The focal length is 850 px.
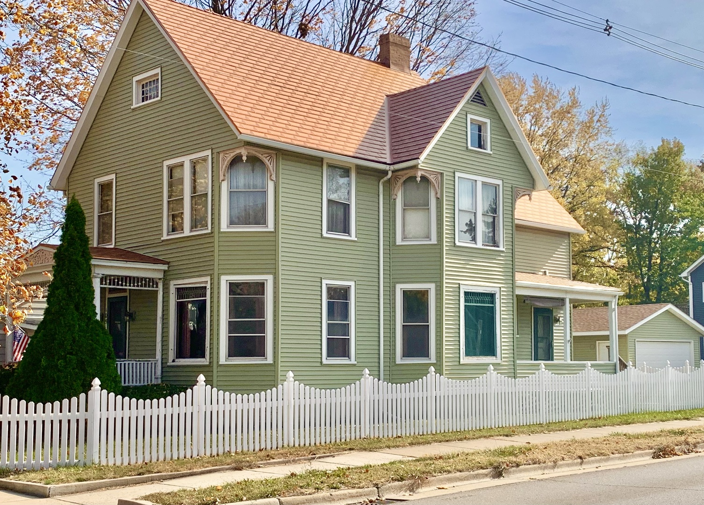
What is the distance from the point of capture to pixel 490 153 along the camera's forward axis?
24.5 meters

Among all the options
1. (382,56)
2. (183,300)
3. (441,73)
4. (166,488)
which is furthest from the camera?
(441,73)

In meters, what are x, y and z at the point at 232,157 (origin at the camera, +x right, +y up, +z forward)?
(-2.85, 2.25, 20.25)

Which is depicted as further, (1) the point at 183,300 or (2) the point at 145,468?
(1) the point at 183,300

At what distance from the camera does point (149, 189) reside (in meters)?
22.4

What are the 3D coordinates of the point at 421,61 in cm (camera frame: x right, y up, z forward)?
(319, 880, 3922)

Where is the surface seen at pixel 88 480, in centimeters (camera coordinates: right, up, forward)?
(-377, -327, 1222)

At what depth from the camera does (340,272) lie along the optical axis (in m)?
21.8

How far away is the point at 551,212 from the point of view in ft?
100

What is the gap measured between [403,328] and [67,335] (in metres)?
9.74

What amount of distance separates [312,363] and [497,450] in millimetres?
7012

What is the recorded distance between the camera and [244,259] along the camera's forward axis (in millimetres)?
20375

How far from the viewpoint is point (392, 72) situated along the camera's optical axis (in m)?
27.7

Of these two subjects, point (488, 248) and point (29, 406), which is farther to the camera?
point (488, 248)

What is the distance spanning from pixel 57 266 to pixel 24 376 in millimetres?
2151

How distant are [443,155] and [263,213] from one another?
5622 mm

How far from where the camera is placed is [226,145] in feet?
67.2

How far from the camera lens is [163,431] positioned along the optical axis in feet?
46.4

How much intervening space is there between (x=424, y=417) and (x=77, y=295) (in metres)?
7.59

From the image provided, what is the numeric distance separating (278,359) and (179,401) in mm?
5287

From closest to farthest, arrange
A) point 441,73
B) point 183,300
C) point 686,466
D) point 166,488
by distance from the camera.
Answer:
point 166,488
point 686,466
point 183,300
point 441,73

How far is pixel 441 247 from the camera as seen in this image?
895 inches

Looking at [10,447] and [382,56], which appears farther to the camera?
[382,56]
